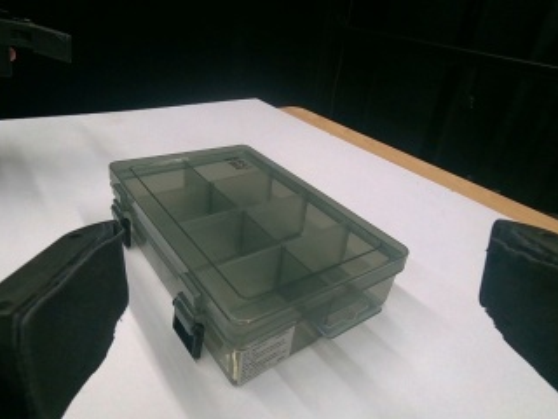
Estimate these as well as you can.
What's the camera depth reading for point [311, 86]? The depth is 4.7 ft.
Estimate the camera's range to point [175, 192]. About 1.0 ft from the camera.
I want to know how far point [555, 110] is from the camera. Maybe 5.7 ft.
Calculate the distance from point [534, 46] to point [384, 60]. Looks like 2.5 ft.
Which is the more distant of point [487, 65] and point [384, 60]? Point [384, 60], I'd say.
